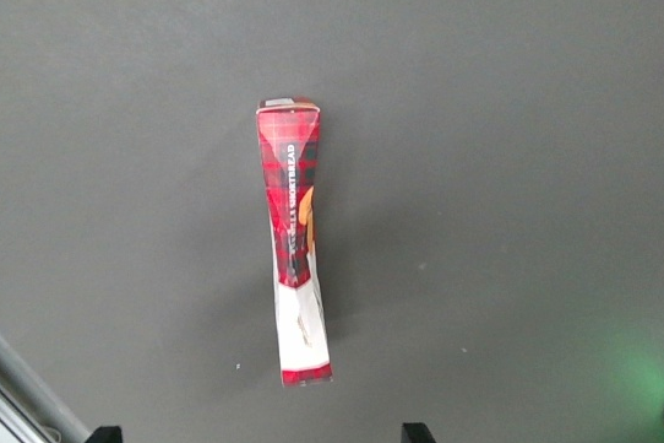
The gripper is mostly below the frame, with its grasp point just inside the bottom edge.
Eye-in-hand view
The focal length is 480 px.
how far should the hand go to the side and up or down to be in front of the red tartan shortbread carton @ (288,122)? 1 cm right, then 13 cm up
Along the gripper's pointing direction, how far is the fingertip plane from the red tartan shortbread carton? 16 cm
